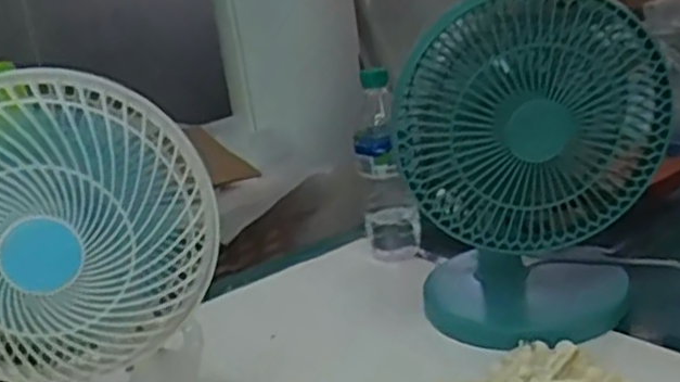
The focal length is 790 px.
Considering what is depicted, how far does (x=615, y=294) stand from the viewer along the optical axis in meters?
0.755

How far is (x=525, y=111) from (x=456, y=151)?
6.6cm

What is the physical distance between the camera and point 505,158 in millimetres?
669

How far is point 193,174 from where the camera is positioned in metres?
0.557

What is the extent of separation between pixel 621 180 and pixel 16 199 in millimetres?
488

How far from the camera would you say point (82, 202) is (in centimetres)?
49.8

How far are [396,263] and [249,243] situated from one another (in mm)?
939

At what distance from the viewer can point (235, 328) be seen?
81.9 cm

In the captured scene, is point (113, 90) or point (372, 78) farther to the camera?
point (372, 78)

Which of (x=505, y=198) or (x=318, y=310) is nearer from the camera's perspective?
(x=505, y=198)

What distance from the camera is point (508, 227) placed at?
704mm

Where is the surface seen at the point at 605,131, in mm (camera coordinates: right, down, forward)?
(230, -51, 683)

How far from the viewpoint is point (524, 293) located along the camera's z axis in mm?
772

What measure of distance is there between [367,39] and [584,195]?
167.1 centimetres

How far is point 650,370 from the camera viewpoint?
25.79 inches

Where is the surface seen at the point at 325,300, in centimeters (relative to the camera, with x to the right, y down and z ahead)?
(-1.5, 11.9, 86.7)

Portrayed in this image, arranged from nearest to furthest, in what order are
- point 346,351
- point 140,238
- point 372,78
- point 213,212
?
point 140,238 < point 213,212 < point 346,351 < point 372,78

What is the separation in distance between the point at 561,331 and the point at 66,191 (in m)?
0.450

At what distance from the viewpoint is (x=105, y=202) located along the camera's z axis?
1.646 feet

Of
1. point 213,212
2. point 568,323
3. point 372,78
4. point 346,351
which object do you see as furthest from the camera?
point 372,78

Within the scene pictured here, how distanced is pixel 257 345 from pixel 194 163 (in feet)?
1.052

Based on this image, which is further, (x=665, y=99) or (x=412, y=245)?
(x=412, y=245)

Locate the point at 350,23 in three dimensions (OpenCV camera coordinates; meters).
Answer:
(0.028, -0.431, 2.037)
